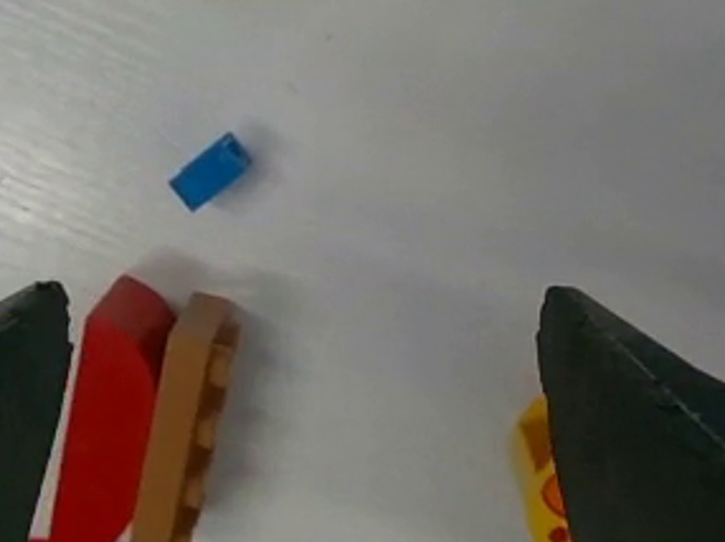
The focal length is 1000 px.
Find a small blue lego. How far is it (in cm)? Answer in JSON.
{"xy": [221, 165], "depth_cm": 23.2}
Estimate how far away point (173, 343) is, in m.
0.223
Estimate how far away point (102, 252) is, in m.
0.251
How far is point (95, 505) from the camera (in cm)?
23.3
